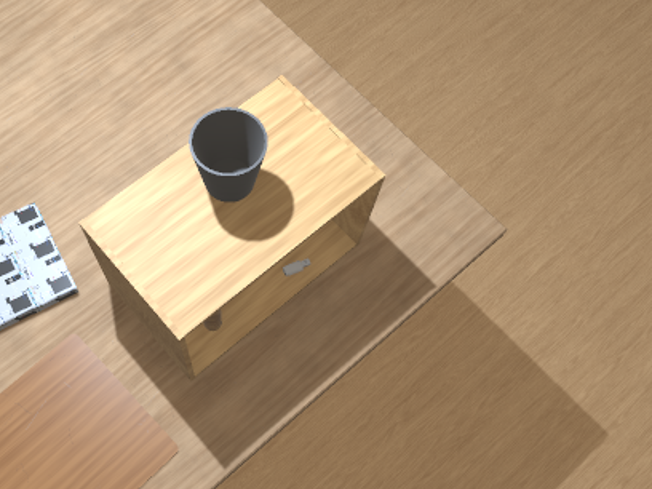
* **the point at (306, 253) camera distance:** 96.7 centimeters
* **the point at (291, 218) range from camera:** 78.5 centimeters
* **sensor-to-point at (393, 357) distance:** 166.7 centimeters
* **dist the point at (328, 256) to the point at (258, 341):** 14.9 centimeters
